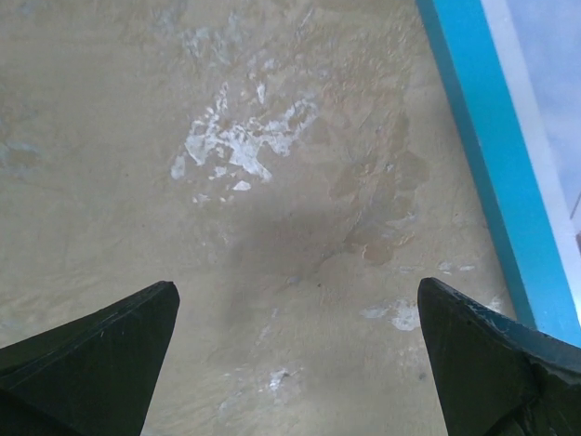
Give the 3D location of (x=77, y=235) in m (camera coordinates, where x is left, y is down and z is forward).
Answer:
(0.107, 0.009, 0.208)

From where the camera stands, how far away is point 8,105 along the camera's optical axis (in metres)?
0.21

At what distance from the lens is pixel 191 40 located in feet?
0.65

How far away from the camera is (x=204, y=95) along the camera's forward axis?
0.651 feet

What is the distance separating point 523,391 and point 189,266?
0.16 meters

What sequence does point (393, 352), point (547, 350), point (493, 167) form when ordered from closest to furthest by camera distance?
point (547, 350) < point (493, 167) < point (393, 352)

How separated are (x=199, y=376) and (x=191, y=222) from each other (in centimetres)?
7.8

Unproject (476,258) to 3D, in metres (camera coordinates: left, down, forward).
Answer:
(-0.091, 0.020, 0.190)

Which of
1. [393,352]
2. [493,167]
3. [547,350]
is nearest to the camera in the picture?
[547,350]

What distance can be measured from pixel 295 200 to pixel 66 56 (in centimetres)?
13.3

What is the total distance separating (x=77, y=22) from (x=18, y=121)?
0.188 feet

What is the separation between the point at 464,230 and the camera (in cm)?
19.0

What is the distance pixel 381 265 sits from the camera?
194 mm

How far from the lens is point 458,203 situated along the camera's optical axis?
0.19 meters

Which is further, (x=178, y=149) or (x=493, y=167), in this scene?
(x=178, y=149)

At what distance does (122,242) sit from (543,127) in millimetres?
213

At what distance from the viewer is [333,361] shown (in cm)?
19.9

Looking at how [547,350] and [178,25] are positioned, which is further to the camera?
[178,25]

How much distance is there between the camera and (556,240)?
18.4 centimetres

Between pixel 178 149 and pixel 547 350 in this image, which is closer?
pixel 547 350

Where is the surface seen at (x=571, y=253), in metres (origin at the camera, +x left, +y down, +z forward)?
(-0.136, 0.017, 0.183)

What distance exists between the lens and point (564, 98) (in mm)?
180

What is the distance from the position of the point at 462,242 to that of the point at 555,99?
81 mm
